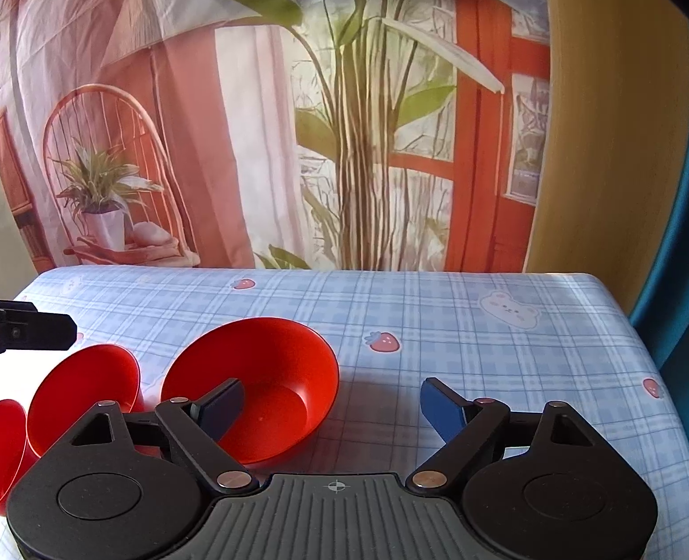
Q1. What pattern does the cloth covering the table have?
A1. Blue and white checks with small strawberry prints

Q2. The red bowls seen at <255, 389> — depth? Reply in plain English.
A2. The depth is 230 mm.

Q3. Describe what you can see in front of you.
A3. Red, round, open containers sit on the left side of a table covered with a light blue checked cloth, and my open black gripper is in the foreground. Behind the table hangs a printed backdrop showing plants, a wicker-style chair and an orange-red window or door frame. A tan surface and some teal fabric are at the right.

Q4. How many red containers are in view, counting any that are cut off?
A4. Three

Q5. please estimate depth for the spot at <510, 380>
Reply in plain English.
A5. The spot at <510, 380> sits about 232 mm away.

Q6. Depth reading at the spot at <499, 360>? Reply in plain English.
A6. That's 250 mm.

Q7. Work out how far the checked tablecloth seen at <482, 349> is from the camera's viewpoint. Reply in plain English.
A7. Its depth is about 261 mm.

